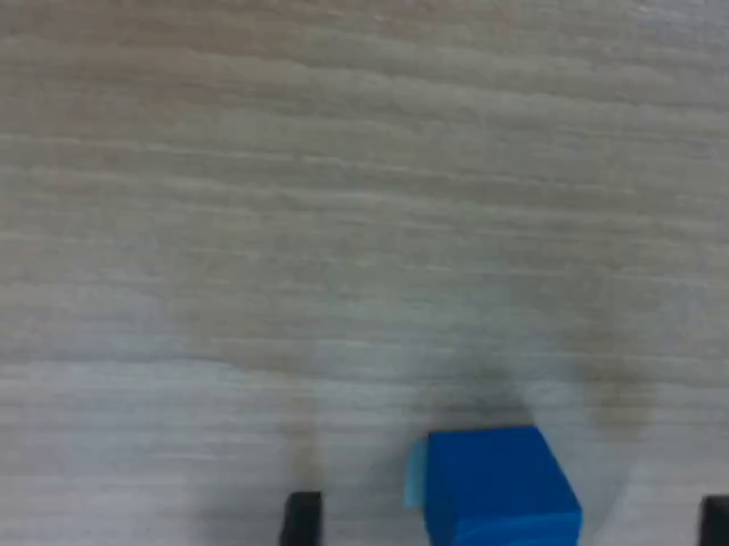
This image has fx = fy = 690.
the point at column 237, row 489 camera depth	155 mm
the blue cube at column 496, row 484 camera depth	140 mm
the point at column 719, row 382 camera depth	157 mm
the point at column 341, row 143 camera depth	123 mm
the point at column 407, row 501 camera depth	162 mm
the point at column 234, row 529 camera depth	160 mm
